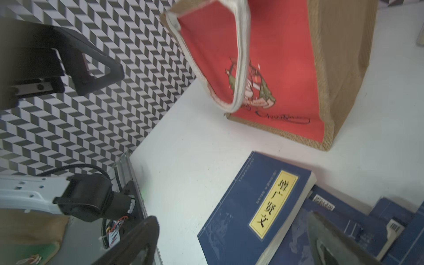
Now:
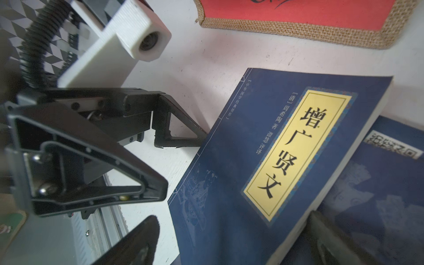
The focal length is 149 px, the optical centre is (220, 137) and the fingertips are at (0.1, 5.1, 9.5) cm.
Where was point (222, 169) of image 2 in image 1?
[236, 212]
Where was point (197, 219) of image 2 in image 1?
[220, 244]
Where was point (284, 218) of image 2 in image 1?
[268, 237]
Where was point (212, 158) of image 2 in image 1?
[230, 205]
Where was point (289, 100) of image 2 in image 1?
[273, 174]
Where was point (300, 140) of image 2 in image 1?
[277, 196]
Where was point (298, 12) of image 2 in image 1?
[282, 125]
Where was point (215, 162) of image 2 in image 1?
[231, 207]
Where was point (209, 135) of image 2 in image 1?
[228, 190]
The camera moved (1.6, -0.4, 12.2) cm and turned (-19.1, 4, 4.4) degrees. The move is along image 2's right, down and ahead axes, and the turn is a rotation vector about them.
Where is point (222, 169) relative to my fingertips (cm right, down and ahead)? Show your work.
In image 1: (236, 212)
Lens distortion: small, but non-square pixels can throw off triangulation
Estimated depth ≈ 14.1 cm
Right of the camera ≈ 0.2 cm
Down from the camera ≈ 2.8 cm
From the fingertips = (right, down, depth) - fingertips = (0.2, 2.8, 14.1) - (0.1, 5.1, 9.5) = (0.1, -2.3, 4.6) cm
Would the fingertips close on that exact spot? no
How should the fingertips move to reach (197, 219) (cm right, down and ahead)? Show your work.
In image 1: (220, 244)
Lens distortion: small, but non-square pixels can throw off triangulation
Estimated depth ≈ 13.9 cm
Right of the camera ≈ -2.2 cm
Down from the camera ≈ 7.2 cm
From the fingertips = (right, down, depth) - fingertips = (-2.2, 7.2, 13.9) - (0.1, 5.1, 9.5) = (-2.3, 2.1, 4.4) cm
Would the fingertips close on that exact spot? no
